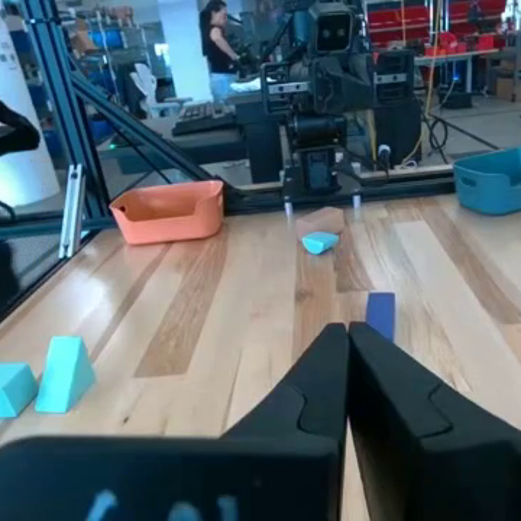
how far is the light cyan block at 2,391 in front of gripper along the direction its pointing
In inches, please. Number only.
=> 7.7
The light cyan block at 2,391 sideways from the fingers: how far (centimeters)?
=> left: 23.7
